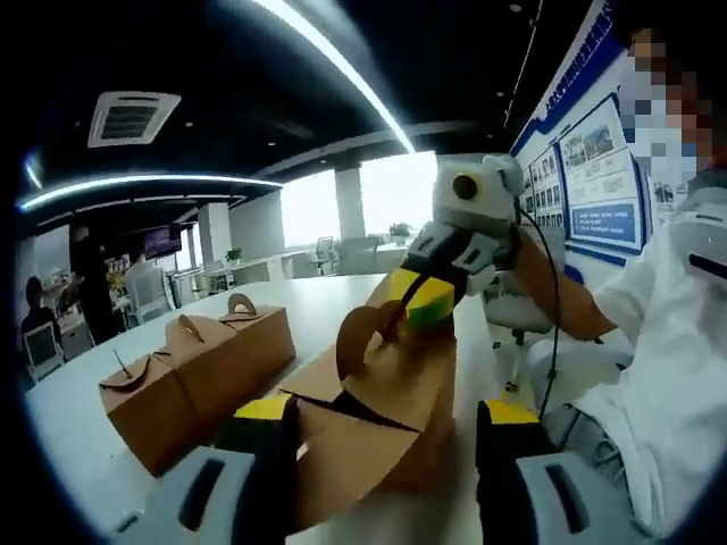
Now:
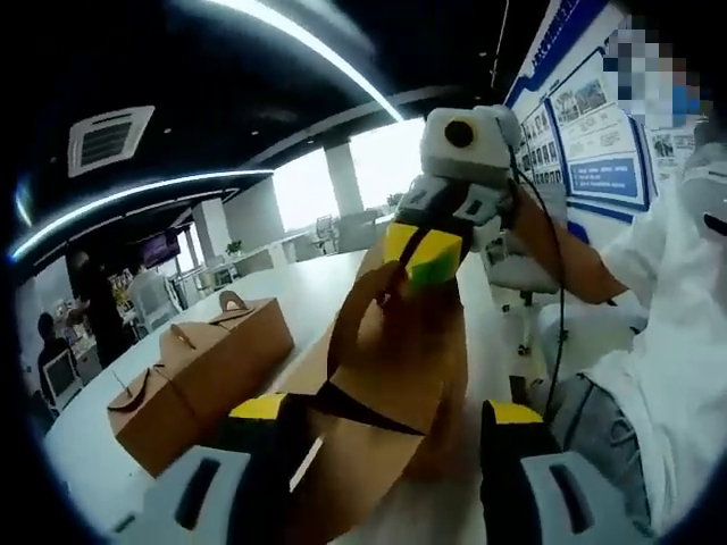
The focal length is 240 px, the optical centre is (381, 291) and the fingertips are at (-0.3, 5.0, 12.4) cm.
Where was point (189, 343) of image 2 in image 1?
[198, 336]
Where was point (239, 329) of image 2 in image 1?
[245, 332]
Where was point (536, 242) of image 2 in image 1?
[535, 280]
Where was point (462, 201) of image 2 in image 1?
[464, 249]
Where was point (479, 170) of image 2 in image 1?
[482, 221]
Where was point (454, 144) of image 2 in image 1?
[461, 196]
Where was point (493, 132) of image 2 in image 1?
[496, 186]
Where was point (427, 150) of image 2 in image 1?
[437, 200]
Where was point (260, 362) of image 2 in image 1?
[261, 368]
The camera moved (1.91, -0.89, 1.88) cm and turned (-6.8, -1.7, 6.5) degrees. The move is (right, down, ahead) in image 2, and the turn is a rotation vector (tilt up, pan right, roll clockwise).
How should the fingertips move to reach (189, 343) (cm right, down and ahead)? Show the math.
In image 1: (198, 336)
Lens distortion: too large to triangulate
Depth ≈ 19.6 cm
Right of the camera ≈ -21.1 cm
Down from the camera ≈ 5.7 cm
Offset = (right, down, depth) − fingertips = (-21.1, 5.7, 19.6) − (-0.3, 5.0, 12.4) = (-20.8, 0.7, 7.2) cm
Between the fingers? no
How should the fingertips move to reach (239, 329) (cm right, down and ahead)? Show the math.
In image 1: (245, 332)
Lens distortion: too large to triangulate
Depth ≈ 24.9 cm
Right of the camera ≈ -17.0 cm
Down from the camera ≈ 4.6 cm
Offset = (right, down, depth) − fingertips = (-17.0, 4.6, 24.9) − (-0.3, 5.0, 12.4) = (-16.7, -0.4, 12.5) cm
Between the fingers? no
